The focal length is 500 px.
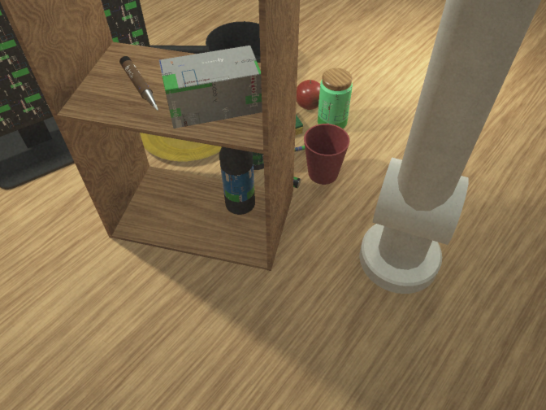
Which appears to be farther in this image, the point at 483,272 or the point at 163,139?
the point at 163,139

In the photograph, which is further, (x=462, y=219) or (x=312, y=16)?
(x=312, y=16)

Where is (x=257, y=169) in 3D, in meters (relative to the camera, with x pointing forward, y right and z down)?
(1.065, -0.032, -0.076)

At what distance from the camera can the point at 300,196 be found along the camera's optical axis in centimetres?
102.0

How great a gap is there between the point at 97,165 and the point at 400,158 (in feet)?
2.046

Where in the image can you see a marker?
[138,80]

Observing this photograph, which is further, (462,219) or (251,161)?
(462,219)

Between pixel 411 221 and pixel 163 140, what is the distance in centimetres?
60.9

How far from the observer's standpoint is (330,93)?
1.051 m

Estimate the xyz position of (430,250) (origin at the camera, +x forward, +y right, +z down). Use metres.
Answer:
(0.894, 0.282, 0.081)

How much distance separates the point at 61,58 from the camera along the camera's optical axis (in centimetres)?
70.4

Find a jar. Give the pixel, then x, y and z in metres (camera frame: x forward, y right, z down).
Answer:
[335,97], at (1.054, 0.131, -0.228)

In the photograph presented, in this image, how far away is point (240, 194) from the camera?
3.064 feet

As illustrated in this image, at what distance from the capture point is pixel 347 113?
1.108 m

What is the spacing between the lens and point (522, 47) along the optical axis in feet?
4.379

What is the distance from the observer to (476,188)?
102.9 centimetres

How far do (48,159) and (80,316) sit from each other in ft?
1.298

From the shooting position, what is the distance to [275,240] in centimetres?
88.8

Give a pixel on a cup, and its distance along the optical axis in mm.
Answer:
(325, 145), 1042 mm

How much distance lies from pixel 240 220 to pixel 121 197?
234 mm
